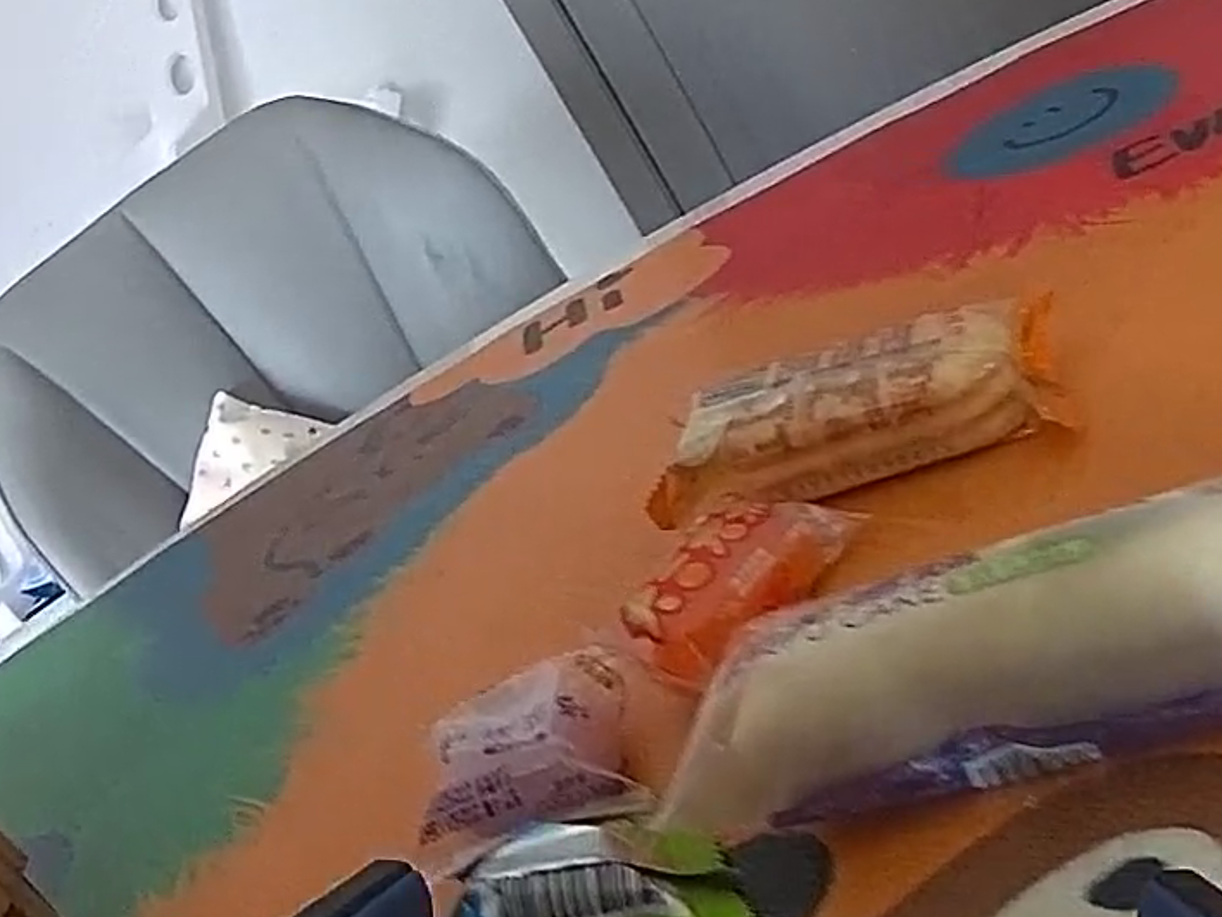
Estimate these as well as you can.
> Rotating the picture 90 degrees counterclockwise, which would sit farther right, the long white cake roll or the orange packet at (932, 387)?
the long white cake roll
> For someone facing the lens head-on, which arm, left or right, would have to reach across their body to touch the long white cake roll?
right
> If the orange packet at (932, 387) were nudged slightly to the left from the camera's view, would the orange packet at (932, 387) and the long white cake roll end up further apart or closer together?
further apart
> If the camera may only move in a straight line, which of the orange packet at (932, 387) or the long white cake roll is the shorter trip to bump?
the long white cake roll
